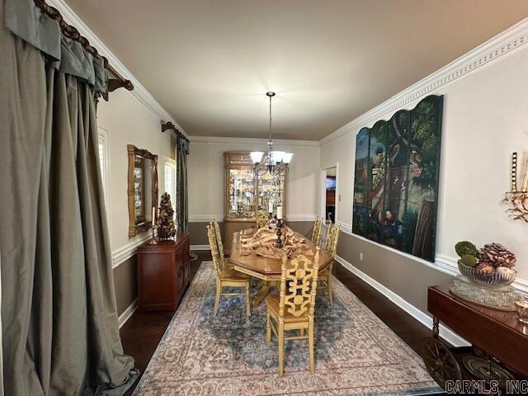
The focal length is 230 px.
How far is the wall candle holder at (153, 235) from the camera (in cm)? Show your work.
Edge pixels: (155, 225), (152, 244)
Real size ≈ 26.1 cm
Apparent size = √((155 - 152)² + (244 - 225)²) = 19 px
Depth = focal length × real size / apparent size = 230 × 26.1 / 19 = 315.9 cm
